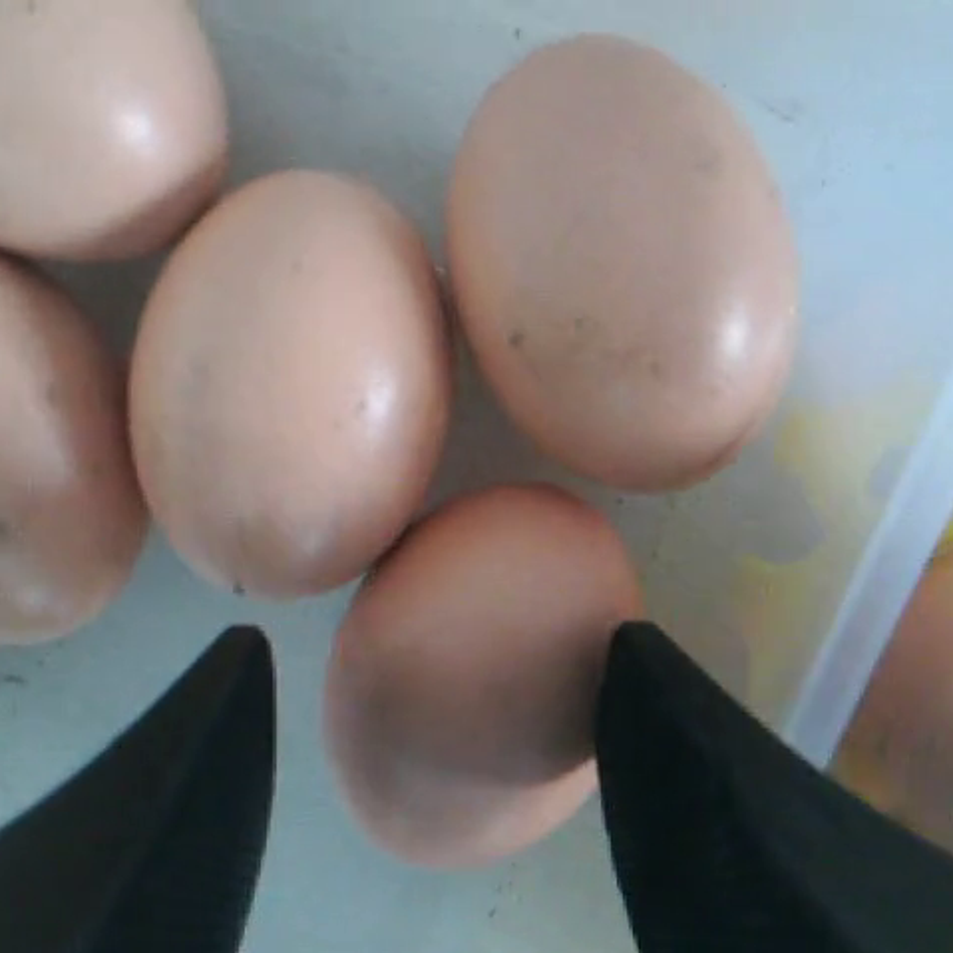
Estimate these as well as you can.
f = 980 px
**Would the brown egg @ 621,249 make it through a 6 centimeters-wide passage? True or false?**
true

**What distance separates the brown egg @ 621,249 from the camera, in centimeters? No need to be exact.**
10 centimeters

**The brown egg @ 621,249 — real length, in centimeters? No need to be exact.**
5 centimeters

